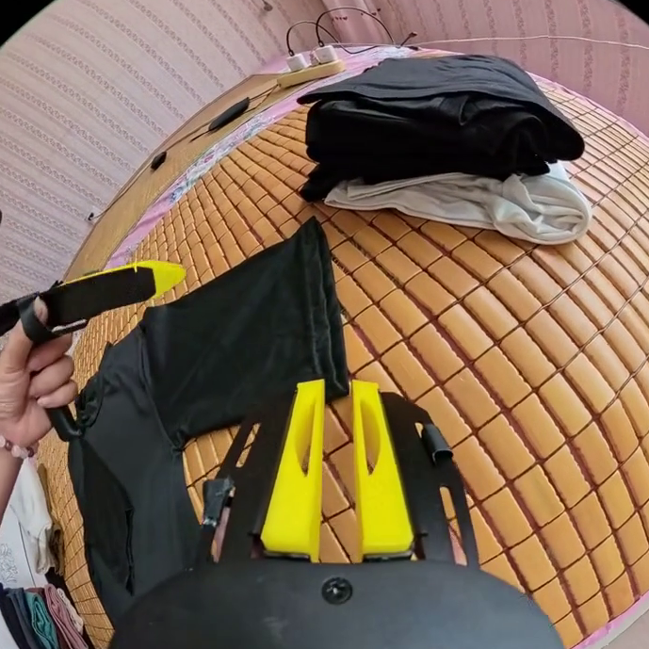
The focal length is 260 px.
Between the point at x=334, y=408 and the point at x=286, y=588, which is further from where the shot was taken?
The point at x=334, y=408

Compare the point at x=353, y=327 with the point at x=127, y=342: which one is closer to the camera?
The point at x=353, y=327

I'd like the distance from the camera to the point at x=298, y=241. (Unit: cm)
About 28.8 cm

